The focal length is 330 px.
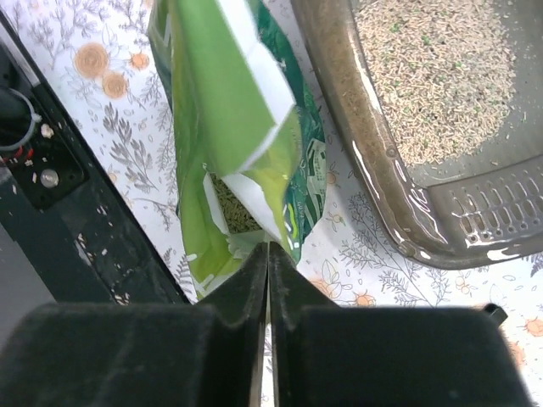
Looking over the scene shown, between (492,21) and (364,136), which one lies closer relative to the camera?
(364,136)

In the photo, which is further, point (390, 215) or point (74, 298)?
point (74, 298)

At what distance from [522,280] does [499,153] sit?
13.2 cm

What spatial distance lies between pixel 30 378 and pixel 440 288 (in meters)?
0.37

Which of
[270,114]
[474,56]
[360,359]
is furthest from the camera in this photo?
[474,56]

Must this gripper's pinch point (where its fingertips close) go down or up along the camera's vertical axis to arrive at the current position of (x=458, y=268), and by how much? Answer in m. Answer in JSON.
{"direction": "down", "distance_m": 0.030}

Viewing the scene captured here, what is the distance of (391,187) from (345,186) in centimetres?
9.2

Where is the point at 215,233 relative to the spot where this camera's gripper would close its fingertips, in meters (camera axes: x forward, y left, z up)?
(0.005, 0.025, 0.007)

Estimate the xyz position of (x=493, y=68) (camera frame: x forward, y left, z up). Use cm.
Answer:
(33.4, -22.4, 14.1)

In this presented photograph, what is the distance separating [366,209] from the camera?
1.140 ft

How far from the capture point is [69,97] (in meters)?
0.37

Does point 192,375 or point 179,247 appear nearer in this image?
point 192,375

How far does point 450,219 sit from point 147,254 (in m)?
0.30

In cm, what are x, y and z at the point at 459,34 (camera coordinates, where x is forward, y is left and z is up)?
(33.2, -18.9, 17.4)

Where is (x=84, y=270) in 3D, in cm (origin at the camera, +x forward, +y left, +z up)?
(36.2, 20.5, -6.9)

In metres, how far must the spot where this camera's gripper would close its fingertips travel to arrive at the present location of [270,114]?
0.08

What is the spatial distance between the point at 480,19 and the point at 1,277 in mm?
585

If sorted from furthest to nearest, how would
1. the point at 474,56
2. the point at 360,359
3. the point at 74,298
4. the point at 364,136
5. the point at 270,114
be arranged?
the point at 74,298 → the point at 474,56 → the point at 364,136 → the point at 270,114 → the point at 360,359

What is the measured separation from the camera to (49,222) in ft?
1.20

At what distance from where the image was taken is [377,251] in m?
0.34

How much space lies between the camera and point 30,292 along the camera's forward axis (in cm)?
36.4

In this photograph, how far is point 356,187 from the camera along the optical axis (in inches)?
13.74

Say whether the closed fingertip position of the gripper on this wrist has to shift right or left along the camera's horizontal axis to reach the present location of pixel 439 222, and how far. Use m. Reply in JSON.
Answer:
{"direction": "right", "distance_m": 0.132}

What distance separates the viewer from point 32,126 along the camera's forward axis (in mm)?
358

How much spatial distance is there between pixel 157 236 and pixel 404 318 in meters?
0.35

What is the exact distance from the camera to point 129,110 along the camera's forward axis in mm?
366

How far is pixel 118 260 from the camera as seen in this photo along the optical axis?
0.36 m
